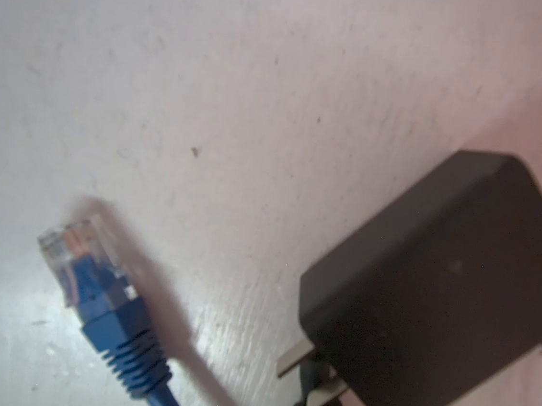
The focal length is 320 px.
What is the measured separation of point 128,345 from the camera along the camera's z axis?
7.9cm

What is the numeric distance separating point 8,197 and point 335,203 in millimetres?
79

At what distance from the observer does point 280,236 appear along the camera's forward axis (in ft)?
0.267

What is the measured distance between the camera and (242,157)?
8.0 cm

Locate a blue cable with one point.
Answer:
(90, 268)

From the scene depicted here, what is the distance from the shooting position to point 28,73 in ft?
0.270

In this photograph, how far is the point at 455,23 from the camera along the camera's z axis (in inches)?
2.73

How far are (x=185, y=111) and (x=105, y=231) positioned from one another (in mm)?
35

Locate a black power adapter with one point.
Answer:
[444,287]

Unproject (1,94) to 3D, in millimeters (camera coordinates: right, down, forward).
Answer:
(-59, -22, 84)

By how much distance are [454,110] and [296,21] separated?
0.132 ft

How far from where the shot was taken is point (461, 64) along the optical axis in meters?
0.070

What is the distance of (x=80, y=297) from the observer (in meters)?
0.079

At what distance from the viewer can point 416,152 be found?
0.244ft

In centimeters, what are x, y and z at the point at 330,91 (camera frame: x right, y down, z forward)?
(1.4, -2.3, 7.5)

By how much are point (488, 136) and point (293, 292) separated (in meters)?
0.060
